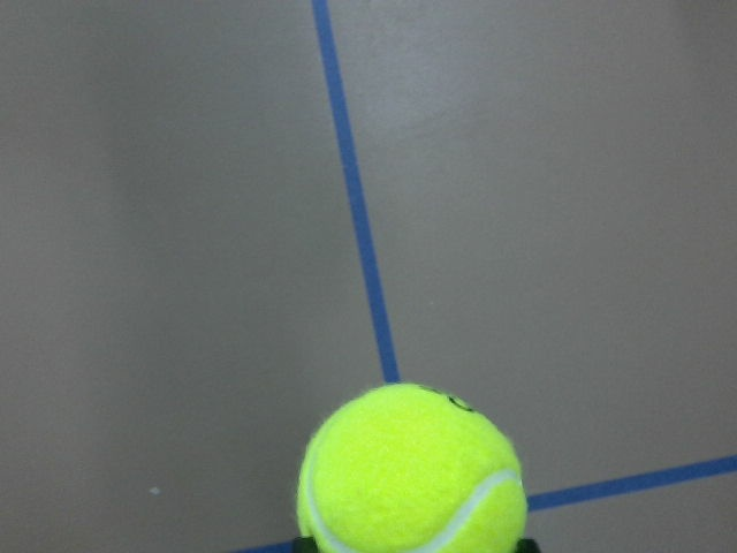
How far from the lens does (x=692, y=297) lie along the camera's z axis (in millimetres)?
356

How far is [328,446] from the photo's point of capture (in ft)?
0.491

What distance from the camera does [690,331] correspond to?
35.5 centimetres

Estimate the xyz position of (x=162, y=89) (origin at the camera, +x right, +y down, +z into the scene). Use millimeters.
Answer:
(-149, -134, 383)

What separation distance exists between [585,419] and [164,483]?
0.958 ft

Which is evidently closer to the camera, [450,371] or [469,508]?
[469,508]

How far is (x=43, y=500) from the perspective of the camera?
373mm

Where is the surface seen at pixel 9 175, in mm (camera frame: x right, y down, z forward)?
(-262, -72, 386)

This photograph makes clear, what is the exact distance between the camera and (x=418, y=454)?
0.459ft

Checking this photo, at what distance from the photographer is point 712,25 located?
0.363 meters

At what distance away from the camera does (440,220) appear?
36.8 cm

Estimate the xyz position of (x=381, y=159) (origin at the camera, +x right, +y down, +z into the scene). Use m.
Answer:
(0.009, -0.081, 0.372)

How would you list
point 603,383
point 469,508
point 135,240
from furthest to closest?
point 135,240 → point 603,383 → point 469,508

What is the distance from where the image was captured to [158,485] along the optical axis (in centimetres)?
36.9

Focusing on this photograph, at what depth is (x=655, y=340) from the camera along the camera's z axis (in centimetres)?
35.6

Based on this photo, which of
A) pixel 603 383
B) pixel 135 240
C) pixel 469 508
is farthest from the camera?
pixel 135 240

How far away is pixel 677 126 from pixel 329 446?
342mm

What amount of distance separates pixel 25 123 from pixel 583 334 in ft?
1.394

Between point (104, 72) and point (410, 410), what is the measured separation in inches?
14.35

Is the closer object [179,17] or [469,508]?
[469,508]

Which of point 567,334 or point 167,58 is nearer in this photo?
point 567,334

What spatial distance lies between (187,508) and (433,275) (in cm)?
23.5

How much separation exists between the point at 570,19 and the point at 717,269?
0.198 m
